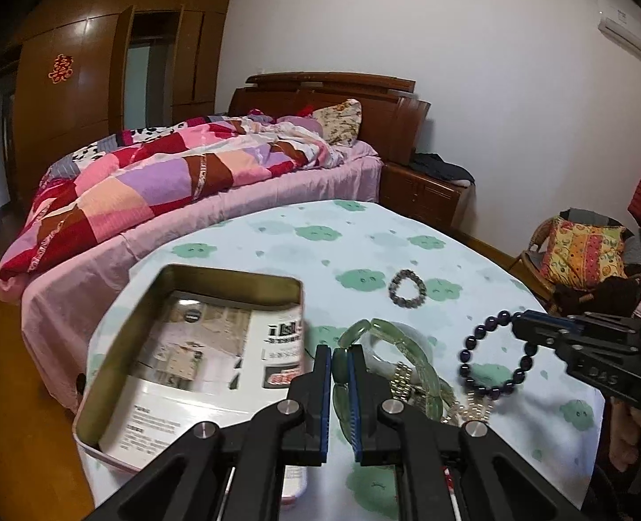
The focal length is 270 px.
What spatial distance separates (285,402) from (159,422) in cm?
15.3

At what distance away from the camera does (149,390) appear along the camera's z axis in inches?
6.76

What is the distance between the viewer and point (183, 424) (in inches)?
6.20

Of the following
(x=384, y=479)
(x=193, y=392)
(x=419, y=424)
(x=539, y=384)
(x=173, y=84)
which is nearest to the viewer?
(x=419, y=424)

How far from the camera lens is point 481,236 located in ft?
5.654

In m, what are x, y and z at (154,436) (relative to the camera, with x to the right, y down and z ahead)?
(-0.124, 0.123, 0.140)

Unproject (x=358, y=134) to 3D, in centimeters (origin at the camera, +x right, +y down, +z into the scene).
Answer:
(25.5, -89.0, 176.1)

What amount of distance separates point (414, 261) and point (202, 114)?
3.539 meters

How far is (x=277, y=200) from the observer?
1079mm

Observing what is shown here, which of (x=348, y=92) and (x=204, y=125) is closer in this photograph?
(x=204, y=125)

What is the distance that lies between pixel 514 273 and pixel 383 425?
1.295 meters

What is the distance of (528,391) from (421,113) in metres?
1.783

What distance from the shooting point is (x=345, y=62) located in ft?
5.952

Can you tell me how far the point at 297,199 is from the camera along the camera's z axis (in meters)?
1.162

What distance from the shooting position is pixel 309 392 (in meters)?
0.085

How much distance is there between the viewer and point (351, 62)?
178.5cm

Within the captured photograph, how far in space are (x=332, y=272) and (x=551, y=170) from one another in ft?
5.938

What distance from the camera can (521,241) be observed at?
5.015 ft

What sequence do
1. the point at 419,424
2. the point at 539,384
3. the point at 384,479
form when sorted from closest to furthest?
the point at 419,424, the point at 384,479, the point at 539,384

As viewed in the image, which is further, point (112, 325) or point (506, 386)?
point (112, 325)

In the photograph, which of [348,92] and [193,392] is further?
[348,92]

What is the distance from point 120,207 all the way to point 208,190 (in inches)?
12.91

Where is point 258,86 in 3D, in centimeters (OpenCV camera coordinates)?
(-65.0, -178.1, 232.4)
